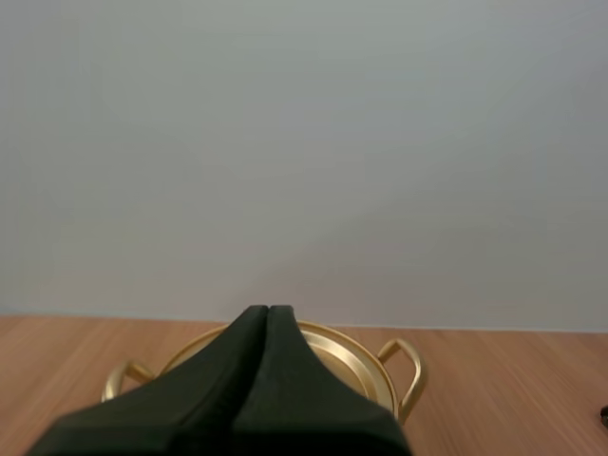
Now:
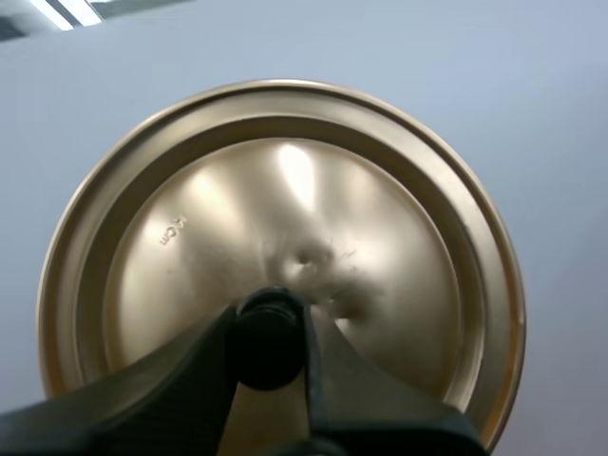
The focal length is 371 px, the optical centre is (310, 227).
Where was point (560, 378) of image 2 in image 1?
[593, 151]
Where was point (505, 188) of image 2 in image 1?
out of view
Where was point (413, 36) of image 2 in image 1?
out of view
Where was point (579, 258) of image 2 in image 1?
out of view
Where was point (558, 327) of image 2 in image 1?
out of view
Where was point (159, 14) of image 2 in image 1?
out of view
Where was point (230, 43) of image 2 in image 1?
out of view
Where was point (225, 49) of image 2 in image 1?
out of view
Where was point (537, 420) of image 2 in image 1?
[545, 189]
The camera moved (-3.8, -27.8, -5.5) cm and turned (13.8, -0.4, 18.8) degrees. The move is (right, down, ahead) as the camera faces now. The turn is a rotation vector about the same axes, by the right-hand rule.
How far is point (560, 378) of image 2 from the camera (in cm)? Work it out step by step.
In image 1: (593, 151)
Lens distortion: small
With the camera's turn undone = (593, 151) rotated by (-13.8, 0.4, -18.8) degrees = (560, 156)
Parallax in y = 156 - 378 = -222 px
Pixels from centre = 156 - 227 = -71 px
Depth = (focal length · move down - pixels from centre · move ahead) / parallax = (371 · (-27.8) - (-71) · (-5.5)) / (-222) = (-10313.8 - 390.5) / (-222) = -10704.3 / (-222) = 48.2 cm
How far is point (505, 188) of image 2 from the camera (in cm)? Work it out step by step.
In image 1: out of view, so can't triangulate
Estimated depth ≈ 44.1 cm
